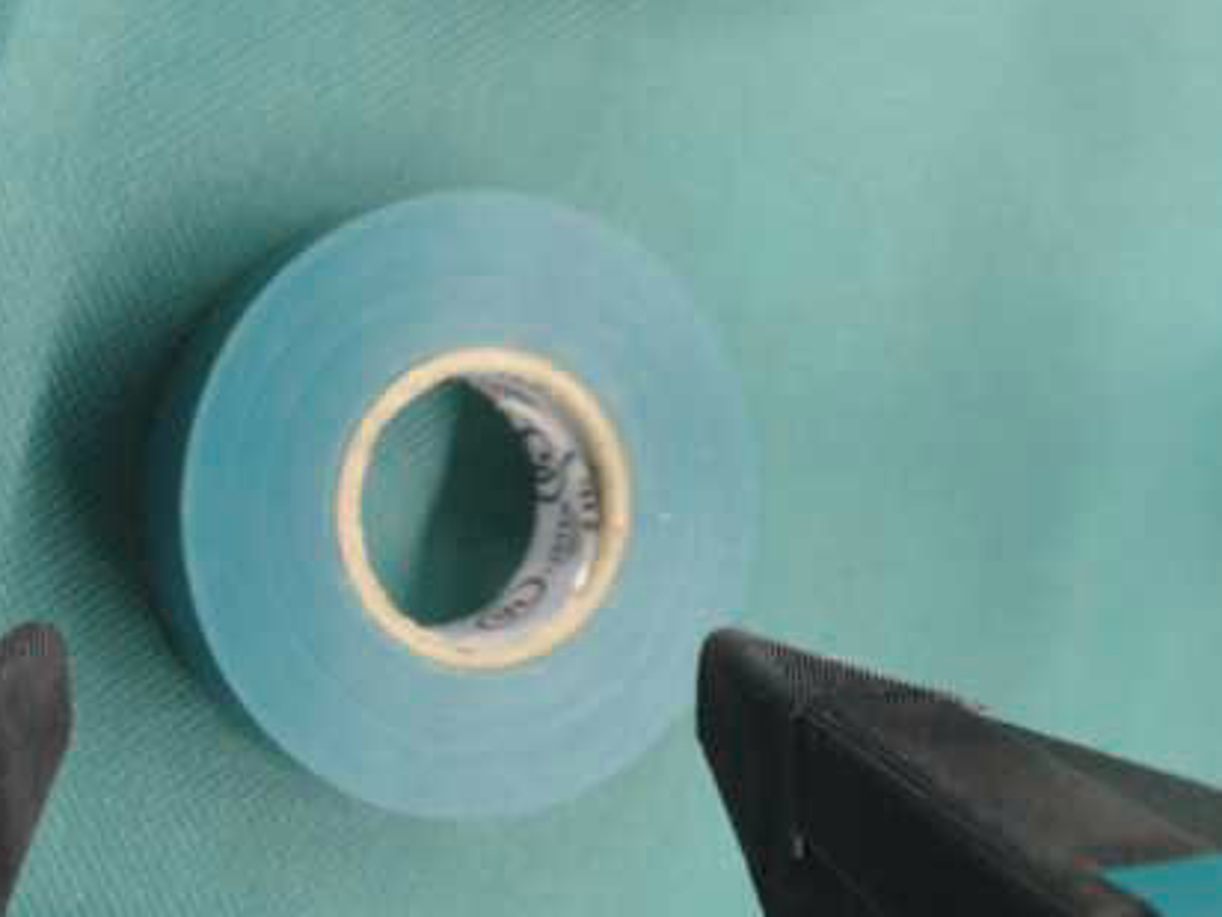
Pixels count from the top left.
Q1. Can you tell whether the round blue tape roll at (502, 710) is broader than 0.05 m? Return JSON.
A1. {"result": true}

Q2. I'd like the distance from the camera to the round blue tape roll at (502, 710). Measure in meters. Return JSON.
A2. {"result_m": 0.221}

